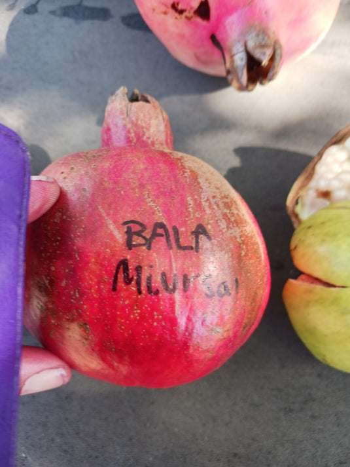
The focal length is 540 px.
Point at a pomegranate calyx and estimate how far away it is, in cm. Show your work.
Position in the image: (135, 122)
Edge pixels: (105, 112), (172, 134)
Span in pixels = sqrt((172 - 105)**2 + (134 - 112)**2) = 71 px
Physical span ~ 3.2 cm
Distance = focal length * physical span / span in pixels = 540 * 3.2 / 71 = 24.3 cm
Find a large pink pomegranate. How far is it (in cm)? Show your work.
Position in the image: (142, 258)
Edge pixels: (122, 88), (161, 386)
Span in pixels = sqrt((161 - 122)**2 + (386 - 88)**2) = 301 px
Physical span ~ 11.2 cm
Distance = focal length * physical span / span in pixels = 540 * 11.2 / 301 = 20.1 cm
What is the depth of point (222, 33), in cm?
23.0
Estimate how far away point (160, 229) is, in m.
0.196
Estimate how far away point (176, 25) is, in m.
0.239
